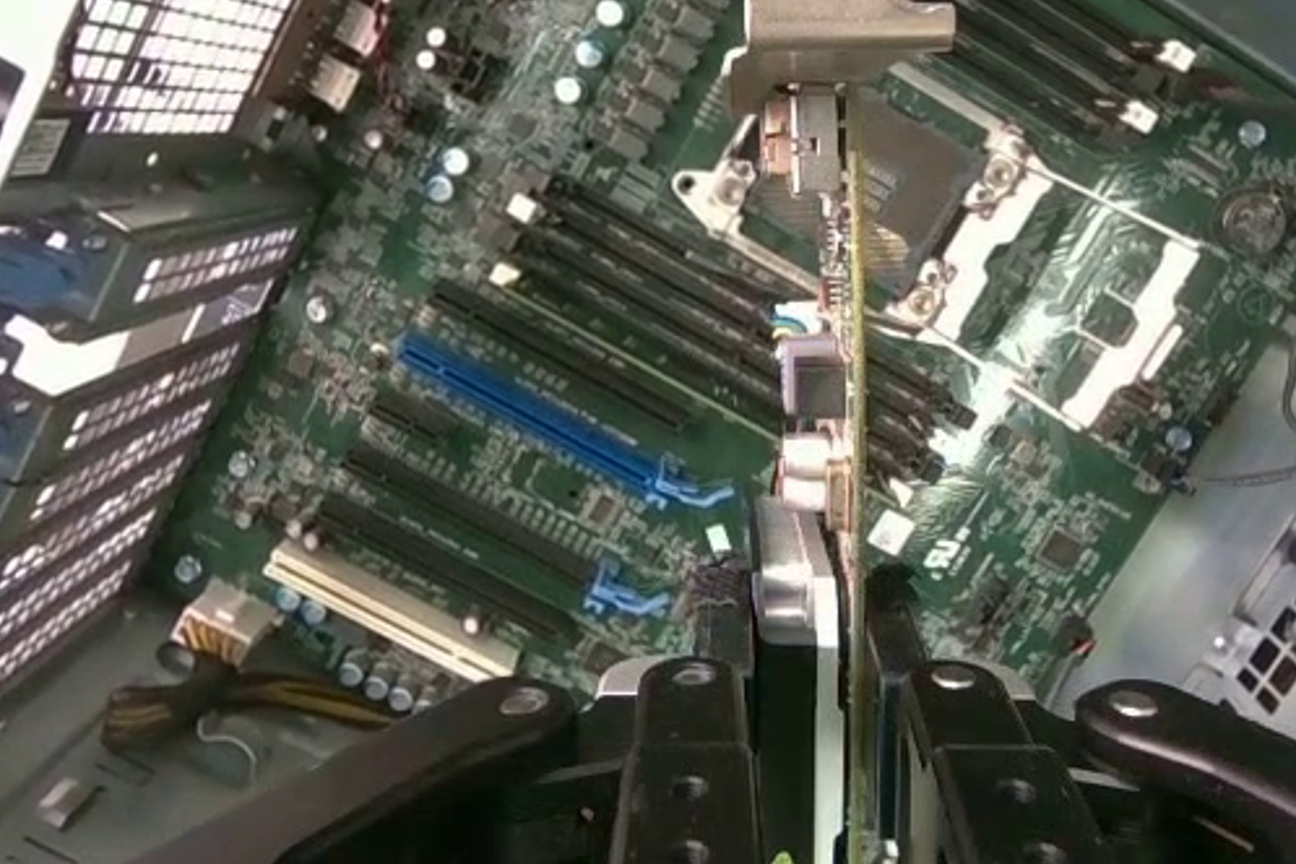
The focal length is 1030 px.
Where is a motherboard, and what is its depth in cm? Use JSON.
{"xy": [503, 420], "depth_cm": 33.1}
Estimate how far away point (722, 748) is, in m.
0.091
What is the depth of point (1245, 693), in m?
0.352
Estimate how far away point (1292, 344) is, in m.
0.333
